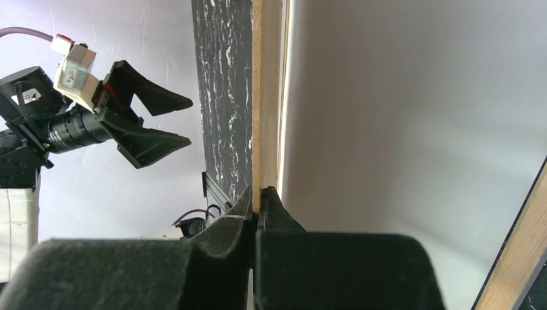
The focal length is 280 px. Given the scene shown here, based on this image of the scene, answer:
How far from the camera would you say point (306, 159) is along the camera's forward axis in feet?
1.319

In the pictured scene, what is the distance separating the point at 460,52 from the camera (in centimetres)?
20.3

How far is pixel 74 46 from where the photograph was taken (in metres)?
0.331

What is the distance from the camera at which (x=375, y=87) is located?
27.5cm

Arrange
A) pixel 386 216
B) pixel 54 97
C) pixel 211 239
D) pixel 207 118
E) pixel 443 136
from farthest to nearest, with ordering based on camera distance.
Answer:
pixel 207 118
pixel 54 97
pixel 386 216
pixel 443 136
pixel 211 239

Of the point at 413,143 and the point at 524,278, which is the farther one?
the point at 413,143

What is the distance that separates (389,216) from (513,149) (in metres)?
0.128

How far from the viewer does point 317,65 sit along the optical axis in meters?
0.347

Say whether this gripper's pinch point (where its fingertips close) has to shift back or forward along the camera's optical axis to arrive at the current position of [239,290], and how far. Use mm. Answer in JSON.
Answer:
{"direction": "back", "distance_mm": 93}

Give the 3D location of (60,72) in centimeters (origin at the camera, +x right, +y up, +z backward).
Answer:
(-24.6, 9.9, -31.8)

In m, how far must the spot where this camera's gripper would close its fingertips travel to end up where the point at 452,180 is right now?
0.169

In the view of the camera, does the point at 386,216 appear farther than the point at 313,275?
Yes

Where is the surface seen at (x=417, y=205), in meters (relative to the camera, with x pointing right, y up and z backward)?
(0.132, -0.044, -0.257)

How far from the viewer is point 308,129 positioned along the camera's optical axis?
15.11 inches

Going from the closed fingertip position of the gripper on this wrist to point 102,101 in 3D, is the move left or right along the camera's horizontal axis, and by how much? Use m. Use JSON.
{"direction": "left", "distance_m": 0.221}

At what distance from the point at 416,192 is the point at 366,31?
0.531 ft

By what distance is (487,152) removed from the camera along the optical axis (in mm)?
198

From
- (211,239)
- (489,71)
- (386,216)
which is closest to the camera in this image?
(211,239)

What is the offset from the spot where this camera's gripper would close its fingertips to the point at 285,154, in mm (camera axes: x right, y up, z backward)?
(26, 24, -301)

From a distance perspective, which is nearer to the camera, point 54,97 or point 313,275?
point 313,275

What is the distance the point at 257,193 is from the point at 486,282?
0.215 meters

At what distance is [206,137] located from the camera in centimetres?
85.1

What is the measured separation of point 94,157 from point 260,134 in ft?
2.648

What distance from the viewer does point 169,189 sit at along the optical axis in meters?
0.895

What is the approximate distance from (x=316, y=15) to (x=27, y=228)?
51.7cm

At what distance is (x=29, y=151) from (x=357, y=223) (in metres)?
0.440

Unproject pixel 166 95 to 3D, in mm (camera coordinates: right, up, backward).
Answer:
(-176, 101, -454)
